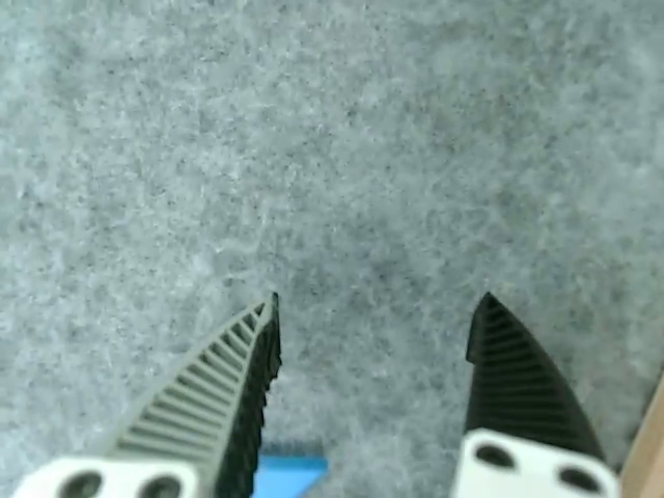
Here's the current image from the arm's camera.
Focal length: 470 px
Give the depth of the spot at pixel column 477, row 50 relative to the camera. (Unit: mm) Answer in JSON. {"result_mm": 139}
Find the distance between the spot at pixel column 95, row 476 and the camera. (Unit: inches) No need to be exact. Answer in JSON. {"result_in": 3}
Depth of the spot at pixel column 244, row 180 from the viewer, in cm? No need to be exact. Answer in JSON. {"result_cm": 14}
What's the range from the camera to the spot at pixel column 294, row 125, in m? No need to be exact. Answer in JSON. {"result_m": 0.14}
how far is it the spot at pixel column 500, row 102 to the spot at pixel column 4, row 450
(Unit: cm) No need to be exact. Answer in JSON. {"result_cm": 19}
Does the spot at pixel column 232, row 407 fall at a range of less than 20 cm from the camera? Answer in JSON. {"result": true}
